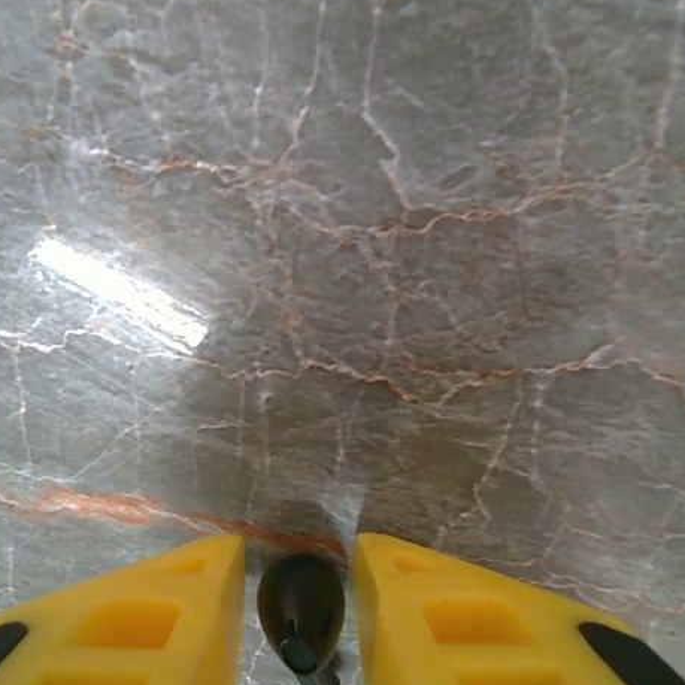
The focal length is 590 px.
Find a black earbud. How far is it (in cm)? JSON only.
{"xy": [300, 602], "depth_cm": 8.5}
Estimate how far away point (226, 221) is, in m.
0.07
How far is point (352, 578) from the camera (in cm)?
9.4
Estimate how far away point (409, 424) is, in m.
0.08
